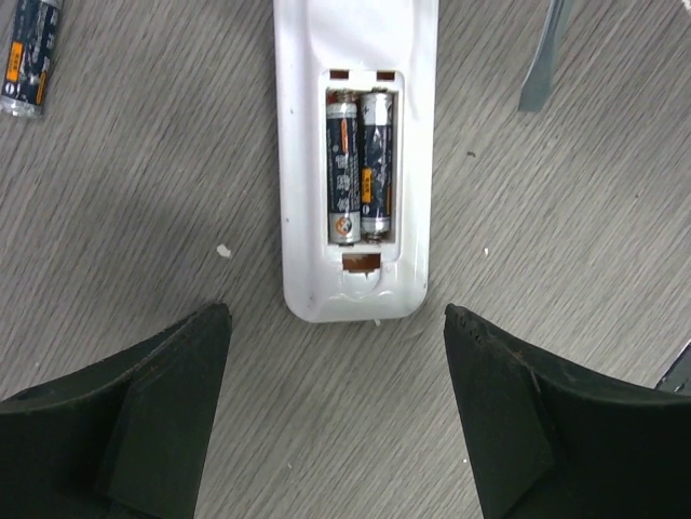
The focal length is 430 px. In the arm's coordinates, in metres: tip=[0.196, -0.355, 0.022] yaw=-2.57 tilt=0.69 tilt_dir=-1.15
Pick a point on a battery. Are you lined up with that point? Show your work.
Battery: pixel (341, 108)
Spot straight below the gripper: (337, 313)
Gap right in the picture: about 0.000 m
Gap up in the picture: about 0.067 m
Picture right, in the arm's axes = (cos(yaw), sin(yaw)) = (cos(-2.57), sin(-2.57)) = (-0.841, -0.541)
Picture up, in the arm's axes = (-sin(yaw), cos(yaw)) = (0.541, -0.841)
Move = gap right * picture right + gap up * picture up = 0.000 * (-0.841, -0.541) + 0.067 * (0.541, -0.841) = (0.036, -0.056) m
New position = tip + move = (0.196, -0.355) + (0.036, -0.056) = (0.232, -0.411) m
Length of the move = sqrt(0.036^2 + (-0.056)^2) = 0.067 m
Lined up (within 0.02 m)? 0.067 >= 0.02, so no
